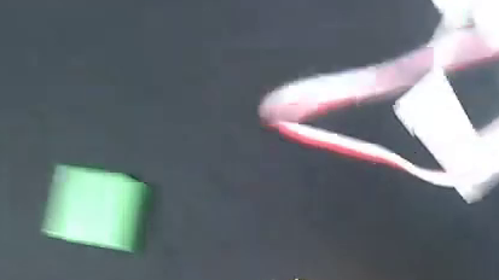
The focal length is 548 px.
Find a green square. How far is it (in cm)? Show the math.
Position in the image: (94, 209)
Edge pixels: (47, 198), (144, 217)
Span in the image = sqrt((144 - 47)^2 + (217 - 198)^2) = 99 px
Actual span ≈ 5.1 cm
Depth = focal length * actual span / span in the image = 548 * 5.1 / 99 = 28.2 cm
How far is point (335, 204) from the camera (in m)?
0.264
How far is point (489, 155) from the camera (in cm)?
26.2
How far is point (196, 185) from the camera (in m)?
0.271
